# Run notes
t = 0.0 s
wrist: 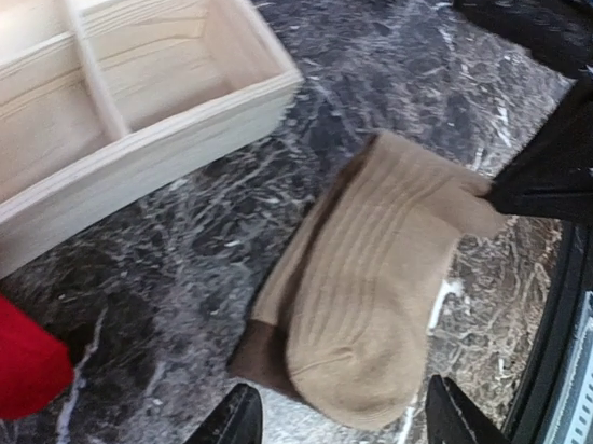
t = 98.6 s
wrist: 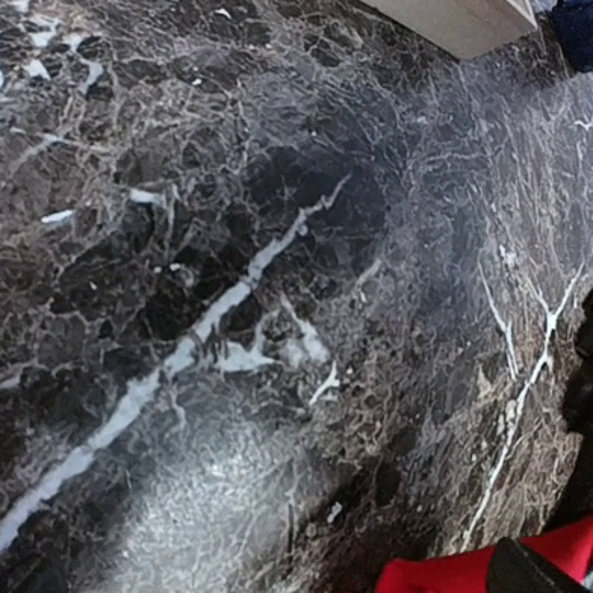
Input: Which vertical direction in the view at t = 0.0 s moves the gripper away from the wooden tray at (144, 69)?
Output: Down
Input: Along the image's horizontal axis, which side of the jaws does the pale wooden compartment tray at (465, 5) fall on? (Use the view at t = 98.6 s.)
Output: Right
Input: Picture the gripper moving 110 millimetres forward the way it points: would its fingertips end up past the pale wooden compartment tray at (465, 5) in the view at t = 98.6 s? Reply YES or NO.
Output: NO
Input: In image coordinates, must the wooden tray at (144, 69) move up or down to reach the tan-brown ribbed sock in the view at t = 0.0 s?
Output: Down
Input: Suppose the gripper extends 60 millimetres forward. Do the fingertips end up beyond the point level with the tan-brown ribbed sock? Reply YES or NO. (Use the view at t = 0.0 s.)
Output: NO
